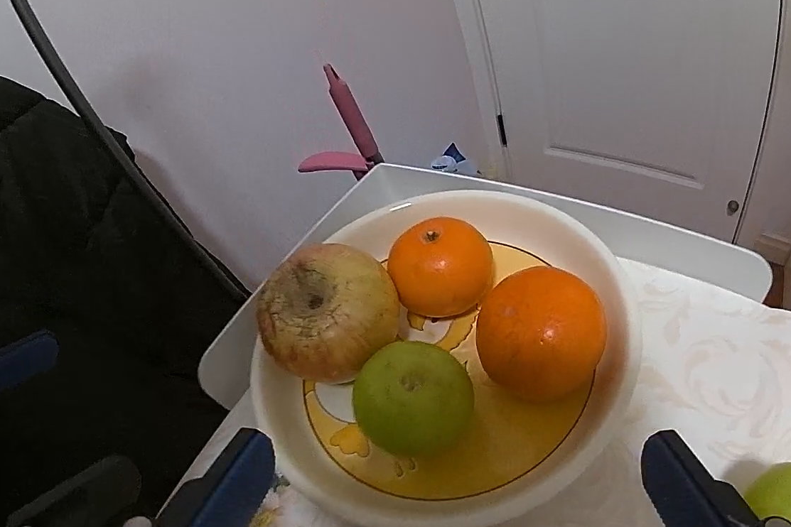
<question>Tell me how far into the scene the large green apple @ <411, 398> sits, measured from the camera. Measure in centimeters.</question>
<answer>About 17.0 centimeters.</answer>
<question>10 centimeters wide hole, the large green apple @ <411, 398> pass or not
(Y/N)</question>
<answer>Y.</answer>
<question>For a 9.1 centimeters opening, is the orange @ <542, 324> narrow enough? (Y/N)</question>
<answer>Y.</answer>
